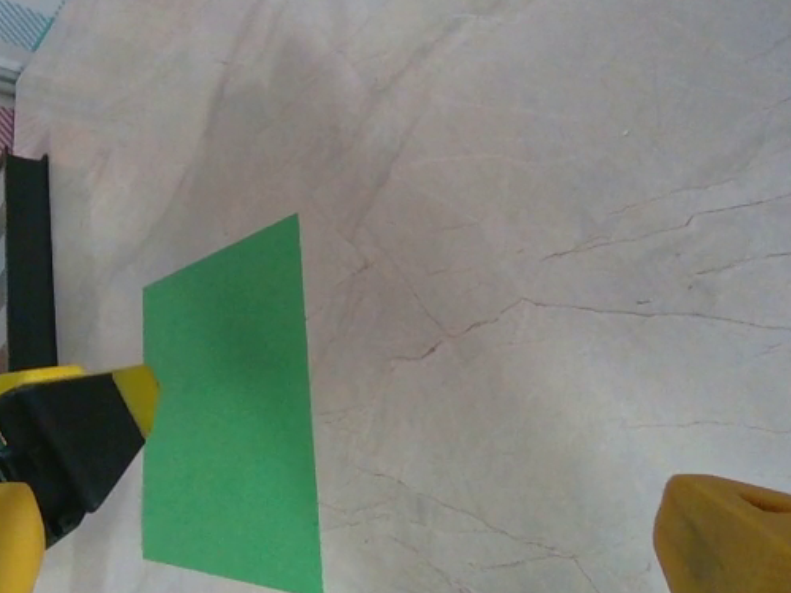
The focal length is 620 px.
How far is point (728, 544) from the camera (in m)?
0.077
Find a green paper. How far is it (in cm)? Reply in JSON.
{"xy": [229, 463], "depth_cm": 35.6}
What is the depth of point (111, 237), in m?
0.521
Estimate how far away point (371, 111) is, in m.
0.294
